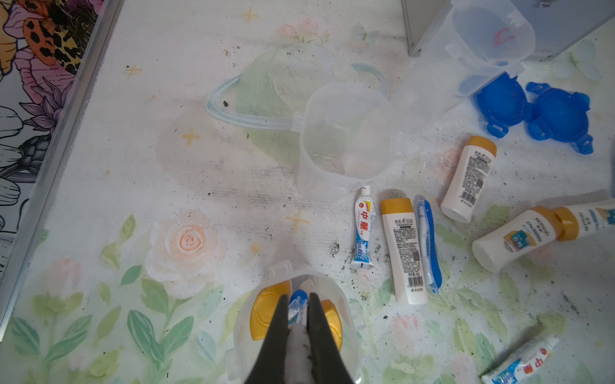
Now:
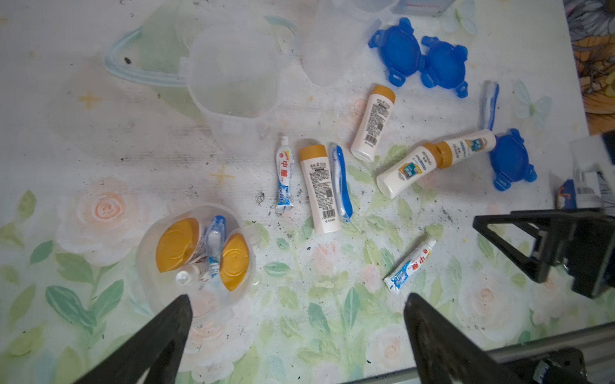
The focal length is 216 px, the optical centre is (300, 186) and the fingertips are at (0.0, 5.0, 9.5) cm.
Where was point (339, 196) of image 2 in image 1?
[426, 259]
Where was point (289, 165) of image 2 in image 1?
[370, 218]
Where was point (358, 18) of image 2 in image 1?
[470, 66]
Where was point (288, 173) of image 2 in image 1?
[369, 226]
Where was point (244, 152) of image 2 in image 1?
[322, 198]
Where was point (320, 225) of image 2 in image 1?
[404, 293]
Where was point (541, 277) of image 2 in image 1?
out of view
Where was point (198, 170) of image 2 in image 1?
[275, 212]
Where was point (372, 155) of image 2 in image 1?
[468, 216]
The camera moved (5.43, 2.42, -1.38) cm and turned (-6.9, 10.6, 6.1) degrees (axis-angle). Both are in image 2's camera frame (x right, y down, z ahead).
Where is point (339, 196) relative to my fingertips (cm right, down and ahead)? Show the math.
Match in image 1: (426, 259)
Lens distortion: small
Without the rotation = (426, 259) rotated by (6.9, -10.6, -6.1) degrees = (379, 216)
Disparity in x = 379 - 339 = 40 px
Pixels from centre = 379 - 300 = 79 px
Depth = (focal length × move right - pixels from centre × move ahead) / disparity = (216 × 5.43 - 79 × (-1.38)) / 40 = (1172.88 - (-109.02)) / 40 = 1281.9 / 40 = 32.0 cm
Right of the camera = (x - centre x) × depth / focal length = (339 - 300) × 32.0 / 216 = 5.8 cm
Down from the camera = (y - centre y) × depth / focal length = (196 - 186) × 32.0 / 216 = 1.5 cm
From the fingertips = (right, down, depth) - fingertips = (5.8, 1.5, 32.0) - (0.0, 5.0, 9.5) = (5.8, -3.5, 22.5) cm
If I closed now, would that point be between the fingertips? no
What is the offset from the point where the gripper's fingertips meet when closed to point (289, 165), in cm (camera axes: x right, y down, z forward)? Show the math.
Match in image 1: (370, 218)
Lens distortion: small
Without the rotation = (370, 218) rotated by (6.9, -10.6, -6.1) degrees = (329, 186)
Disparity in x = 329 - 289 = 40 px
Pixels from centre = 329 - 300 = 29 px
Depth = (focal length × move right - pixels from centre × move ahead) / disparity = (216 × 5.43 - 29 × (-1.38)) / 40 = (1172.88 - (-40.02)) / 40 = 1212.9 / 40 = 30.3 cm
Right of the camera ≈ -1.6 cm
Down from the camera ≈ -2.6 cm
From the fingertips = (right, down, depth) - fingertips = (-1.6, -2.6, 30.3) - (0.0, 5.0, 9.5) = (-1.6, -7.6, 20.8) cm
If I closed now, would that point be between the fingertips? no
